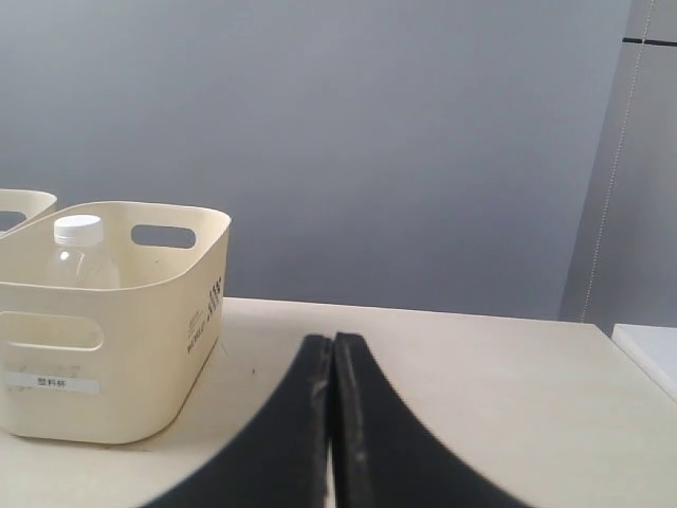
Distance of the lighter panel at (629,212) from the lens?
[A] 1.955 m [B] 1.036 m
B

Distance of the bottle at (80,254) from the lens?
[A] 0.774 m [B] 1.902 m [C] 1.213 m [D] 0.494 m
D

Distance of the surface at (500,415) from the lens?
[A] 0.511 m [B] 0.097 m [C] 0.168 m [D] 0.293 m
A

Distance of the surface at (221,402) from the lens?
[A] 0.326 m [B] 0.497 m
B

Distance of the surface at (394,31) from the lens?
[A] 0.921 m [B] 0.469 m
A

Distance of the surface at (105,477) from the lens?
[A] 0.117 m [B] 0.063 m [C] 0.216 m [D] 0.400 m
D

